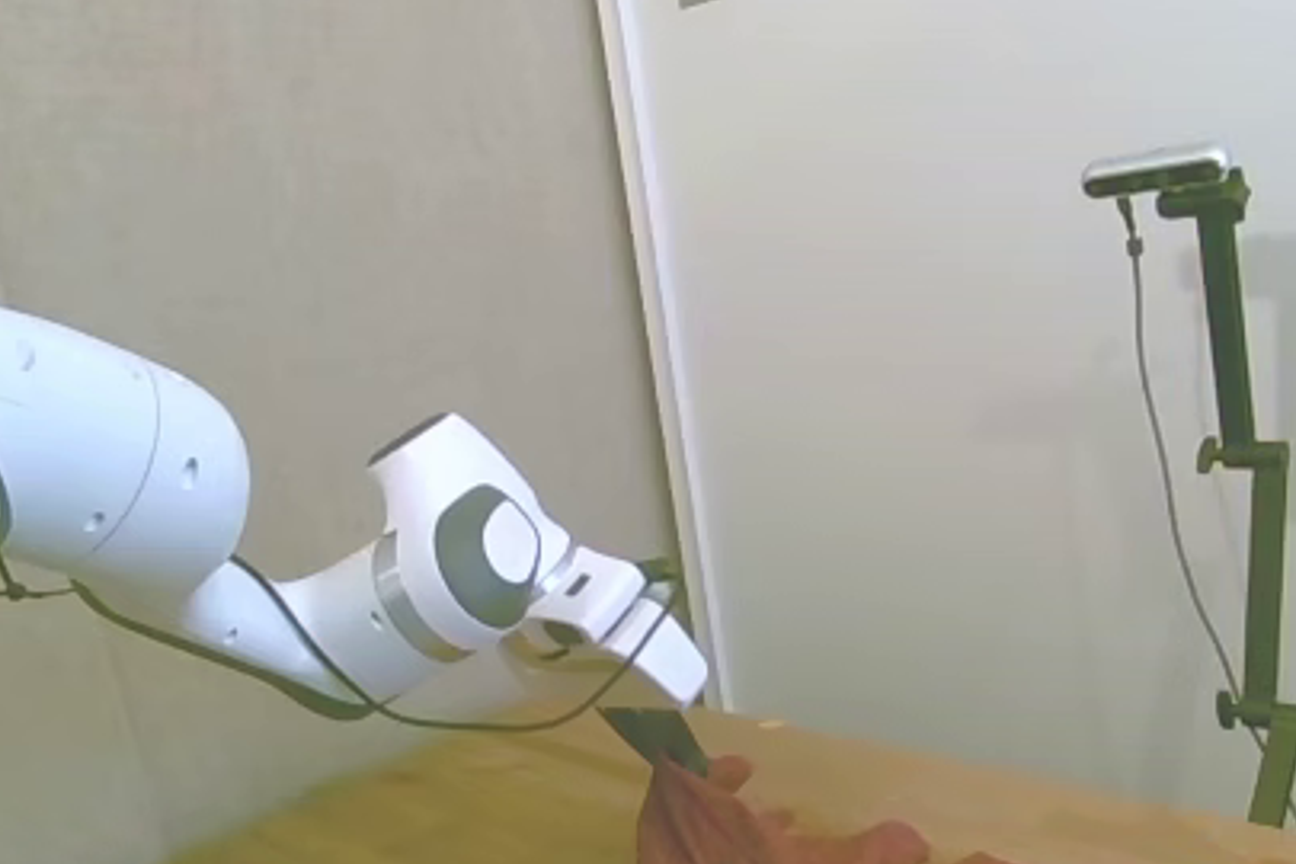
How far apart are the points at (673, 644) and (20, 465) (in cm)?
44.2
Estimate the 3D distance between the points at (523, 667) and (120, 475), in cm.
47.1
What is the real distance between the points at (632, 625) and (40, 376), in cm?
41.8
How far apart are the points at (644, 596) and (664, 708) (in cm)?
11.5
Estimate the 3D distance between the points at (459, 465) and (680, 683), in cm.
21.0
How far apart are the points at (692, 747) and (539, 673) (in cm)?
13.4
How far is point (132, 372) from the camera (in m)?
0.573
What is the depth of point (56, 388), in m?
0.533
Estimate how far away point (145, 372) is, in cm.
58.1
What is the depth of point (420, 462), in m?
0.819
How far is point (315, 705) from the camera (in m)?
0.811
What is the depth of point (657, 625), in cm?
87.0
